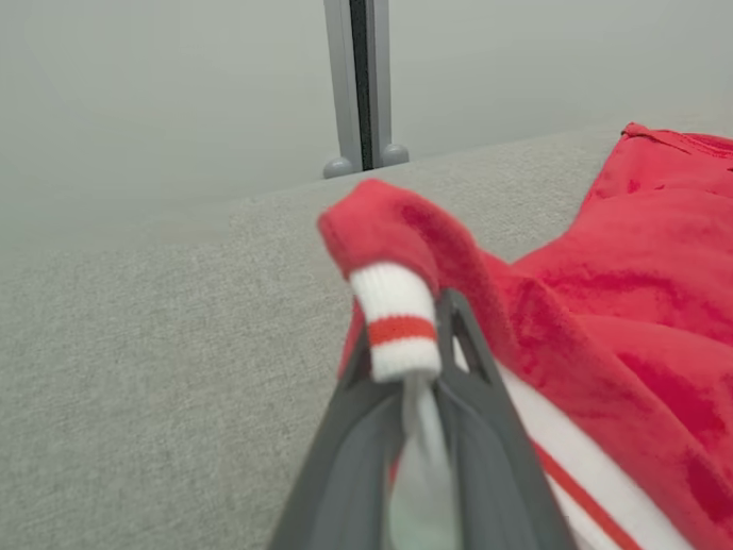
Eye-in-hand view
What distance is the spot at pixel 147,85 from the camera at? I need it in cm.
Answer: 61.0
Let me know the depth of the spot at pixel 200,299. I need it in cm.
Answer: 27.2
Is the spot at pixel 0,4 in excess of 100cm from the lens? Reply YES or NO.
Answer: NO
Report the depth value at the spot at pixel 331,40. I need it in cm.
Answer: 64.3
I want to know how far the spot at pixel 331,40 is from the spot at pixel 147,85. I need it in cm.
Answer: 21.1
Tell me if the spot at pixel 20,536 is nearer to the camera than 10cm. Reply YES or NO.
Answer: NO
